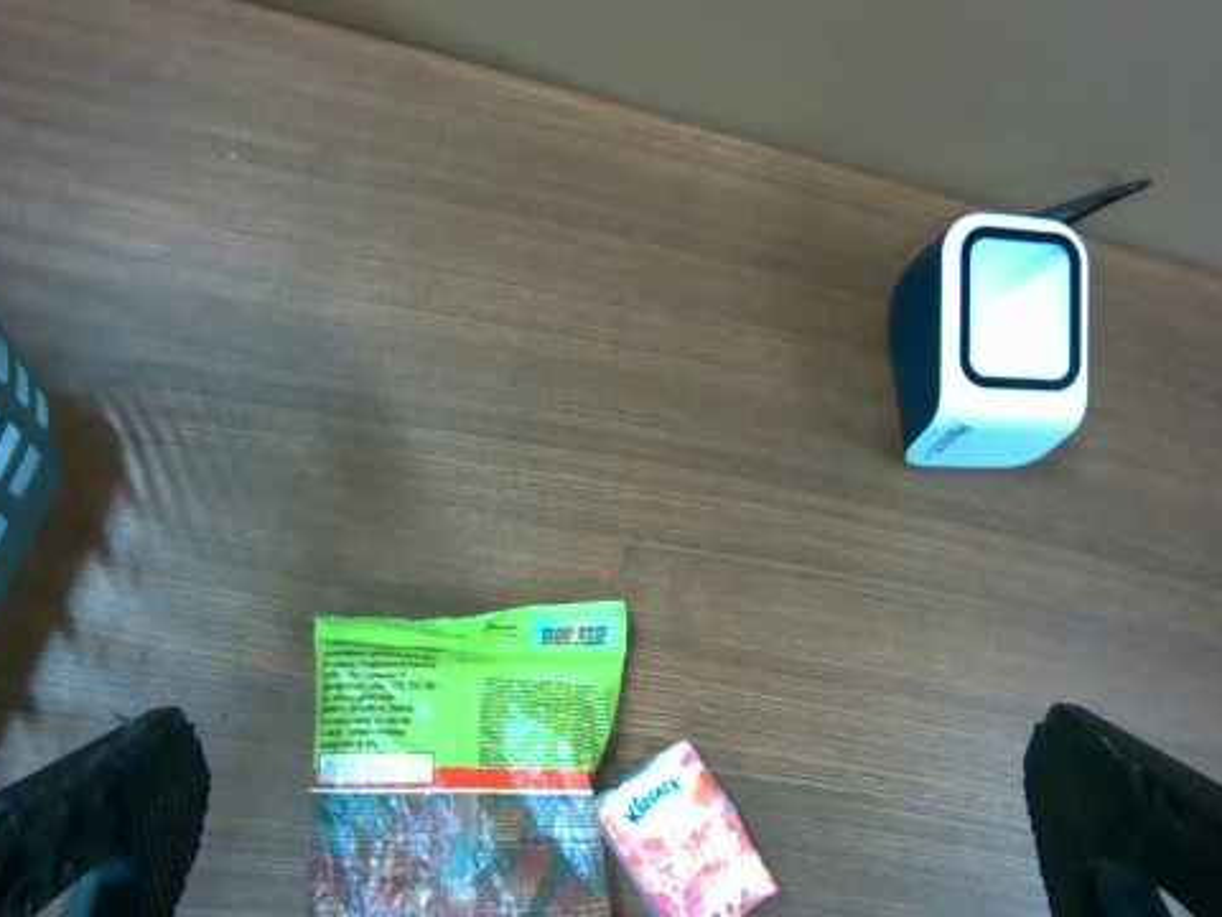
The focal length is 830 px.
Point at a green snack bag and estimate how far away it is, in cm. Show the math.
Position in the image: (469, 701)
Edge pixels: (314, 757), (599, 757)
Apparent span = 599 - 314 = 285 px
Real span ≈ 12.2 cm
Distance from the camera = focal length × real span / apparent span = 830 × 12.2 / 285 = 35.5 cm
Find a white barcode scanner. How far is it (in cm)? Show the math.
Position in the image: (989, 301)
Edge pixels: (898, 286), (1084, 338)
Apparent span = √((1084 - 898)² + (338 - 286)²) = 193 px
Real span ≈ 10.1 cm
Distance from the camera = focal length × real span / apparent span = 830 × 10.1 / 193 = 43.4 cm
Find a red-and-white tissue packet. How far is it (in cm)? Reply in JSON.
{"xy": [673, 826], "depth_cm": 35.5}
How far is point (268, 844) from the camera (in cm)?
35.3
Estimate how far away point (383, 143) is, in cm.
48.4
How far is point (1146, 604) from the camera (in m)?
0.474
